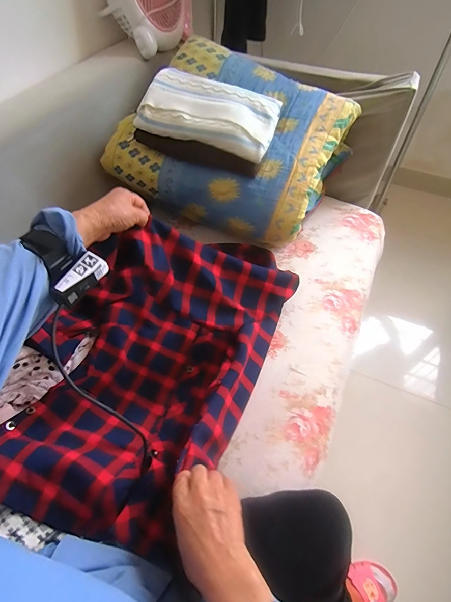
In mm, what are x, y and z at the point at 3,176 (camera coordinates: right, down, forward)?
(-467, -262, 686)

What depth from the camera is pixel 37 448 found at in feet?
1.654

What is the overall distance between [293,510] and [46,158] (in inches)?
33.80

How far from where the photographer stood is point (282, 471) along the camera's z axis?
58.2 cm

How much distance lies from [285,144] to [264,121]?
0.256 ft

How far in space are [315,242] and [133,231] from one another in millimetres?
551

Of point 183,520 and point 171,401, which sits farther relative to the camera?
point 171,401

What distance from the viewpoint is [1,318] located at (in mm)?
318

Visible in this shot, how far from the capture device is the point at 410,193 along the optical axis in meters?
1.909

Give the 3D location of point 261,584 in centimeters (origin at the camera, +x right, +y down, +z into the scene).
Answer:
(3.4, 26.4, 30.4)

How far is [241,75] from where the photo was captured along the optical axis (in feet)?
2.853

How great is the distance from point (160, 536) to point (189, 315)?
13.32 inches

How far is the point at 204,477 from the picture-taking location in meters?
0.385

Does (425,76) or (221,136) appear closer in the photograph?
(221,136)

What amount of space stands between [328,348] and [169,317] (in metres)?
0.359

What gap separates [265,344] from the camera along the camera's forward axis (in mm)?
690

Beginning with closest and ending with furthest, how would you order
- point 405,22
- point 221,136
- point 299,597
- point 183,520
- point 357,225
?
point 183,520
point 299,597
point 221,136
point 357,225
point 405,22

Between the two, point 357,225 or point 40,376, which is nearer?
point 40,376

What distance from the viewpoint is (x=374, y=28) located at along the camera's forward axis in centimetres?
131.4

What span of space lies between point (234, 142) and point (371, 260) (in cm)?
47.7

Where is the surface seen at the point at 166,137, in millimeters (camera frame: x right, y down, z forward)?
(-136, -375, 747)

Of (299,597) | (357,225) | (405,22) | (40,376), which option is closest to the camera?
(299,597)

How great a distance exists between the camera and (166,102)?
0.725 m
